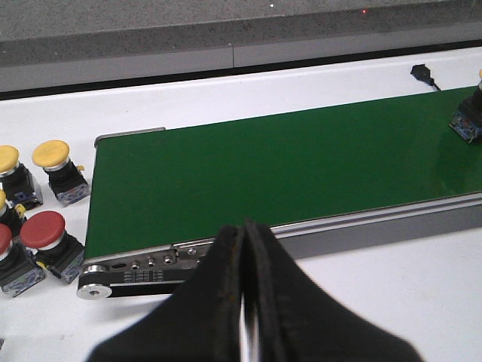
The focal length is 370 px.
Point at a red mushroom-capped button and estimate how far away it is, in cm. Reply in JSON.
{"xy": [44, 228], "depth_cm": 33.7}
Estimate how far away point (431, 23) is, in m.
0.60
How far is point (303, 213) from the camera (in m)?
0.35
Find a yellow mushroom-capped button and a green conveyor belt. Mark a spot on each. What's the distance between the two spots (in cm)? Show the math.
Yellow mushroom-capped button: at (50, 154), depth ≈ 39.9 cm
Green conveyor belt: at (168, 186), depth ≈ 37.4 cm
Gap in the image plane ≈ 13.3 cm
Depth gap = 39.9 − 37.4 = 2.5 cm
Total distance = √(gap in the image plane² + depth gap²) = √(13.3² + 2.5²) = 13.5 cm
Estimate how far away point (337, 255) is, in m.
0.40
